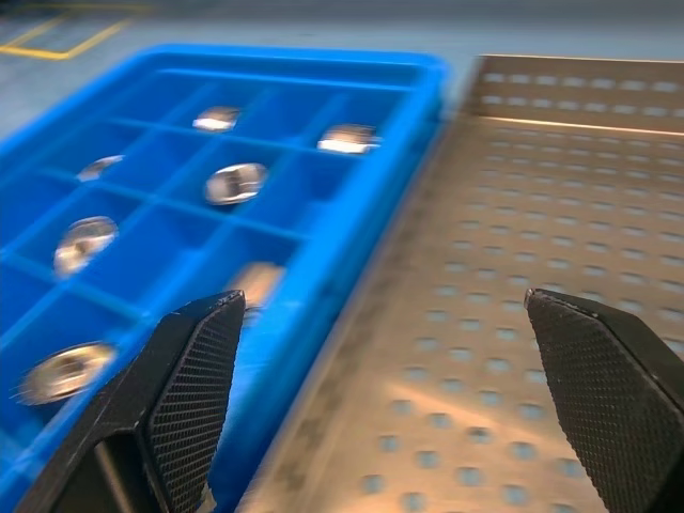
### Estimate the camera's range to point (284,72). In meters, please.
Around 0.298 meters.

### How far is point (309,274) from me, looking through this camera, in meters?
Around 0.166 meters.

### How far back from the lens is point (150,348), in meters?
Around 0.069 meters.

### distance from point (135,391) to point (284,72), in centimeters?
Around 28.0 centimeters.

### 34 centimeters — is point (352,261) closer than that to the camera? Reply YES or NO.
YES.

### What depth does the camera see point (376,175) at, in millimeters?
Around 203 millimeters.

